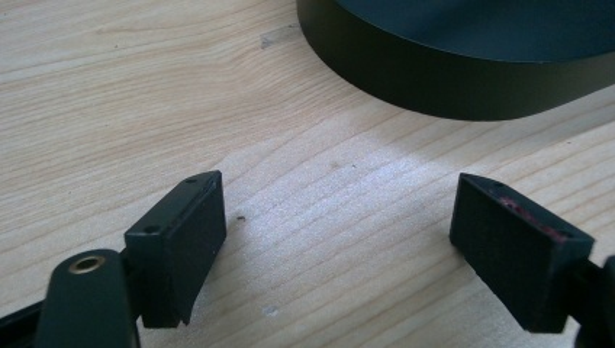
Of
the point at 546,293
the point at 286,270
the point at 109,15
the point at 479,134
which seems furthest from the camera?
the point at 109,15

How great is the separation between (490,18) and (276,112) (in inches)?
4.66

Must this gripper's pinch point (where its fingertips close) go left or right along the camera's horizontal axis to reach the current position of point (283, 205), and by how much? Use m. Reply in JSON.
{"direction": "left", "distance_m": 0.018}

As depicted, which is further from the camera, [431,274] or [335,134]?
[335,134]

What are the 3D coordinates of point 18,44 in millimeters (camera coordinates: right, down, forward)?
(-140, -63, 151)

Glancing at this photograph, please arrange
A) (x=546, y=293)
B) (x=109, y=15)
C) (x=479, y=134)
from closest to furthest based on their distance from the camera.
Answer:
(x=546, y=293) → (x=479, y=134) → (x=109, y=15)

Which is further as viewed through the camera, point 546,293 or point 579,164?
point 579,164

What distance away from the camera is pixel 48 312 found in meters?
0.047

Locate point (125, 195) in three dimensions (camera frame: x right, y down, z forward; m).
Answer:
(-0.068, 0.008, 0.117)

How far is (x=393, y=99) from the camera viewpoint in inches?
5.29

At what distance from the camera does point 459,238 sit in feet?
0.326

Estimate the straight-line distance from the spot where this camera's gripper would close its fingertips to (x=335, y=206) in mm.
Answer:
5

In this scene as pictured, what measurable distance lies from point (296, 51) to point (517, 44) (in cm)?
10.4

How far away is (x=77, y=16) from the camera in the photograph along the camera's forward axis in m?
0.161

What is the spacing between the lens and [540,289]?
61 millimetres

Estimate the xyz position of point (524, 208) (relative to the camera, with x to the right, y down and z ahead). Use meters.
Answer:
(0.047, 0.007, 0.068)

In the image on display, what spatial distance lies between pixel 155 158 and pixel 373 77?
9.4cm

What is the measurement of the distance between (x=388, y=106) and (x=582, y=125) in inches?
3.14

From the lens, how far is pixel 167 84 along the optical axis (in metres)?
0.140

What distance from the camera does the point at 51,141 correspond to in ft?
0.413

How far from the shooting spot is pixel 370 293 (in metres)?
0.103

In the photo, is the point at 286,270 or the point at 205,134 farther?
the point at 205,134

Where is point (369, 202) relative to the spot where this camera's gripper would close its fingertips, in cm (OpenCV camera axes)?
(1.3, 0.3, 0.3)

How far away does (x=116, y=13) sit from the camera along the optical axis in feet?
0.531

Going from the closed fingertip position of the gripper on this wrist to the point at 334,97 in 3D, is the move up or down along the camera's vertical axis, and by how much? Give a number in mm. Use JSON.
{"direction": "up", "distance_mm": 41}

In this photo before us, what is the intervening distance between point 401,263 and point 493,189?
0.141 ft

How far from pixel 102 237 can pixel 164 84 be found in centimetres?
7.0
